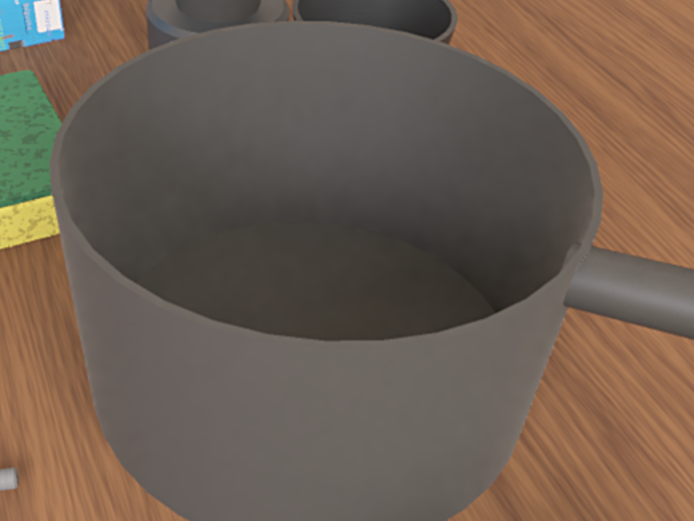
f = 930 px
**Question:** Please tell me whether point (212,384) or the pot at (351,243) is farther from the camera.
**Answer:** the pot at (351,243)

**Question:** What distance is point (219,350) from the camera at, in cm?
**Answer:** roughly 27.6 centimeters

**Question:** Estimate how far from the lens point (250,213) is. I need it in cm.
**Answer:** roughly 47.4 centimeters

**Question:** How far apart are point (683,446) and the pot at (351,243) in real space, point to point, in cm?
**Answer:** roughly 18.1 centimeters

**Question:** Point (212,384) and point (250,213): distance, in cm?
**Answer:** roughly 19.7 centimeters

